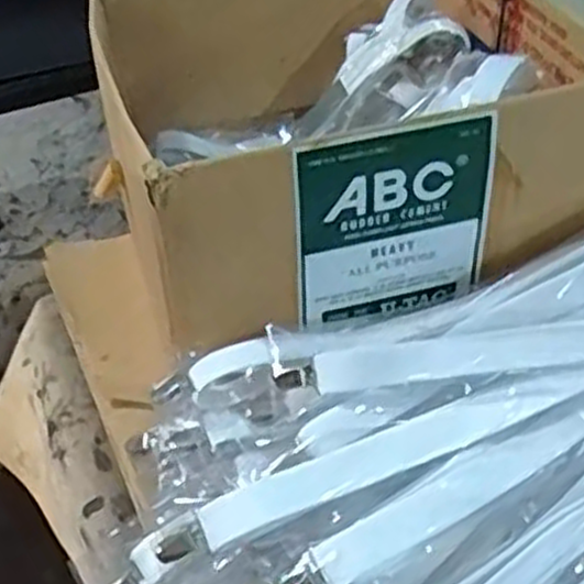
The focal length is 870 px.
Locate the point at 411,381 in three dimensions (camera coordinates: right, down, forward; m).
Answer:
(0.076, 0.056, 0.558)

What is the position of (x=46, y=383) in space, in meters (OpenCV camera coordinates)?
(-0.210, 0.078, 0.744)

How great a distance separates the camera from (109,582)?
550 millimetres

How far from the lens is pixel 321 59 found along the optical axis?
2.900 ft

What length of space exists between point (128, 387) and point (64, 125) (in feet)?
1.67

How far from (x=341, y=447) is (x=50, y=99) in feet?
2.56

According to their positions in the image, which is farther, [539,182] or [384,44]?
[384,44]

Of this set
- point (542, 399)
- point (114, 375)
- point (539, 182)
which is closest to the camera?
point (542, 399)

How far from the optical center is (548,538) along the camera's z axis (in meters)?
0.51

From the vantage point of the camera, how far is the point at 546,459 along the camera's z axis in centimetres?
53.9

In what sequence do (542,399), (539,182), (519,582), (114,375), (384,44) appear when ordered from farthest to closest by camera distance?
1. (384,44)
2. (114,375)
3. (539,182)
4. (542,399)
5. (519,582)

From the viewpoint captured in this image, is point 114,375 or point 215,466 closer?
point 215,466

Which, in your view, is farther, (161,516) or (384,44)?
(384,44)

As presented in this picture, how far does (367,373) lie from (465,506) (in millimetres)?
99

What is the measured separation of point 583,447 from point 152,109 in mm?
534

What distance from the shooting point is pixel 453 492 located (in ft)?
1.71

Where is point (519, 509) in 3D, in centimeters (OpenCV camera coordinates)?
(13.6, 13.0, 53.3)

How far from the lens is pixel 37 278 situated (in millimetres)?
838

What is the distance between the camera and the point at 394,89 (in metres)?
0.79

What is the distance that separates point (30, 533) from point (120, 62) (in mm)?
944

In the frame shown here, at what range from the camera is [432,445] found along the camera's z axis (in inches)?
21.18

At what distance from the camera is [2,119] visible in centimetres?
111.1

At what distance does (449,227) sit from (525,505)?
0.628 ft
